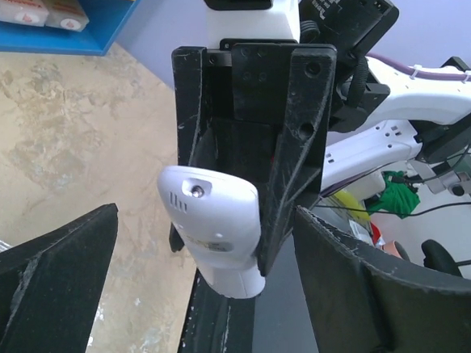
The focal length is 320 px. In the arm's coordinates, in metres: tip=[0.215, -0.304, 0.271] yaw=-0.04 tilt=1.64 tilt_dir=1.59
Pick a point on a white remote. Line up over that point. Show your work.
White remote: pixel (211, 205)
Where the gripper would land: (203, 213)
Error right in the picture ≈ -0.007 m, ignoring height (the point only appears right of the landing spot because of the viewpoint)
Error up in the picture ≈ -0.007 m, ignoring height (the point only appears above the landing spot because of the viewpoint)
Picture right, in the arm's axes = (cos(yaw), sin(yaw)) = (cos(-0.04), sin(-0.04)) = (0.999, -0.040)
Picture up, in the arm's axes = (-sin(yaw), cos(yaw)) = (0.040, 0.999)
Move = error right * picture right + error up * picture up = -0.007 * (0.999, -0.040) + (-0.007) * (0.040, 0.999) = (-0.007, -0.007) m
Goal = tip + move = (0.215, -0.304) + (-0.007, -0.007) = (0.208, -0.311) m
Distance to move = sqrt((-0.007)^2 + (-0.007)^2) = 0.010 m
Lined up already (within 0.02 m)? 0.010 < 0.02, so yes
